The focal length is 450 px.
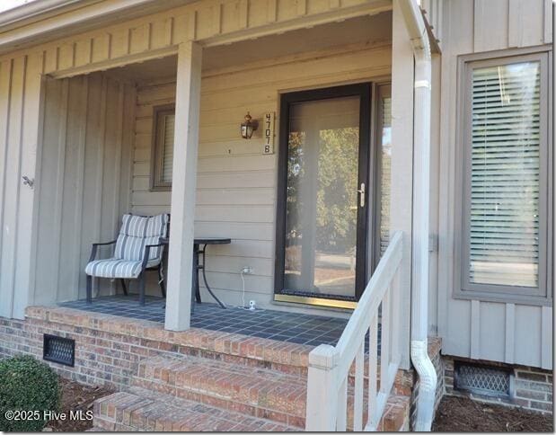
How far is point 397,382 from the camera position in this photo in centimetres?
248

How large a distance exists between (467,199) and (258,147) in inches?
79.7

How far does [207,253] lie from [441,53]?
2.80 m

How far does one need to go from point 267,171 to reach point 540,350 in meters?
2.60

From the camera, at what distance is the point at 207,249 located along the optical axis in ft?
15.1

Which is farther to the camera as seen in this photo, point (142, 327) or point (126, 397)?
point (142, 327)

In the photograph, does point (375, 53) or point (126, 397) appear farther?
point (375, 53)

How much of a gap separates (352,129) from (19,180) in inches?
121

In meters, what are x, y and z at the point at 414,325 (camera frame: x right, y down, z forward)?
(0.76, 0.60, 2.52)

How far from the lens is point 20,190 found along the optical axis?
4180mm

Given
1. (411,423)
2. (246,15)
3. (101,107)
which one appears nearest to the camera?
(411,423)

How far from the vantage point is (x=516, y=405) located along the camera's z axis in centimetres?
292

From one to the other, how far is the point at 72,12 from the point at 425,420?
3.49 meters

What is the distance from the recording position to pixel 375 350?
80.6 inches

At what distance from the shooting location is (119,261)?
4262mm

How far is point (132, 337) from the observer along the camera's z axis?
133 inches

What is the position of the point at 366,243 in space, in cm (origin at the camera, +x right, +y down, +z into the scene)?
(73, 21, 378)

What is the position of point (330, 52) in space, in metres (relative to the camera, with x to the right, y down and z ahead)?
(0.46, -1.45, 3.99)

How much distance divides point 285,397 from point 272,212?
210 cm

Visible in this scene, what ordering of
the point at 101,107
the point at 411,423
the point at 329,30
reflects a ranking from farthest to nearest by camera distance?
1. the point at 101,107
2. the point at 329,30
3. the point at 411,423

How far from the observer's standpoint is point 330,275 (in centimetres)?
402

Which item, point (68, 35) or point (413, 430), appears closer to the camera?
point (413, 430)

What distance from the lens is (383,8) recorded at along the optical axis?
270 centimetres
